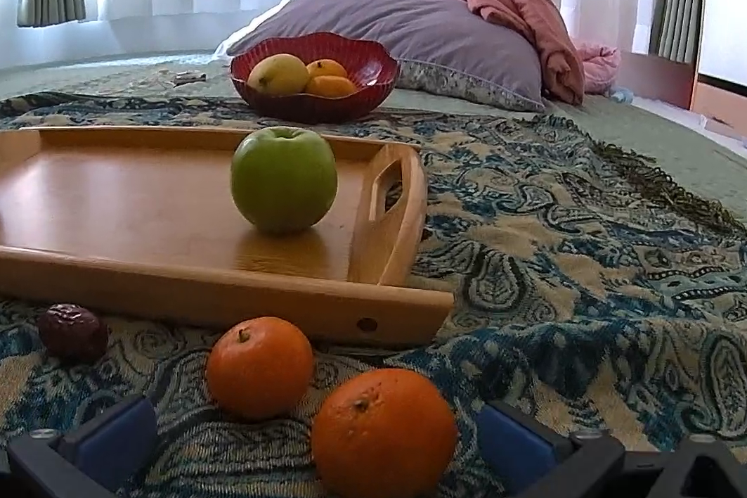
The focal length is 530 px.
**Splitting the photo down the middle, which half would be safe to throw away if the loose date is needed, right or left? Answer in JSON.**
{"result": "right"}

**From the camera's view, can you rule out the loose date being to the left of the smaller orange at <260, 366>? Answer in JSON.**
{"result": "no"}

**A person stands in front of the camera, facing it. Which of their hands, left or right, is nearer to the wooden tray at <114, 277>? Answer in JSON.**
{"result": "right"}

